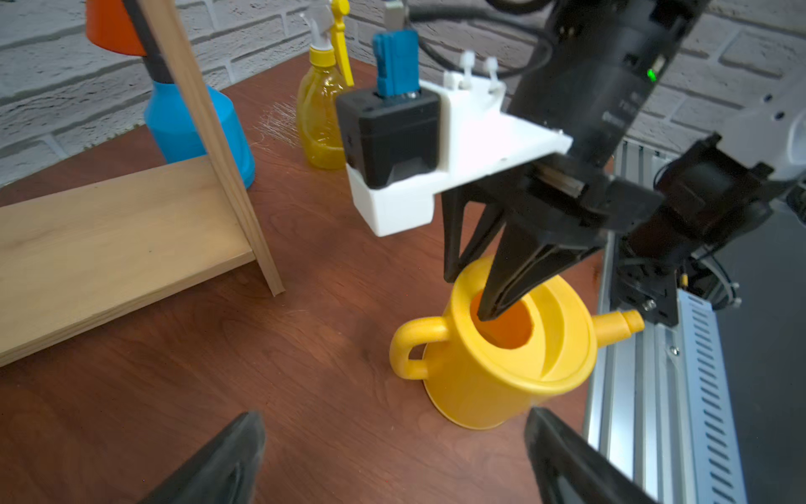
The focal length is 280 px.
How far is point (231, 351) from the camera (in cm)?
26.7
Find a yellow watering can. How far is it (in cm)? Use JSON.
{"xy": [491, 368], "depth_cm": 16.9}
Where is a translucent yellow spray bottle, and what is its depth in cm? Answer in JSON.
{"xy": [323, 85], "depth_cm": 34.8}
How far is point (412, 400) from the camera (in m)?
0.260
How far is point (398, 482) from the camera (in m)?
0.225
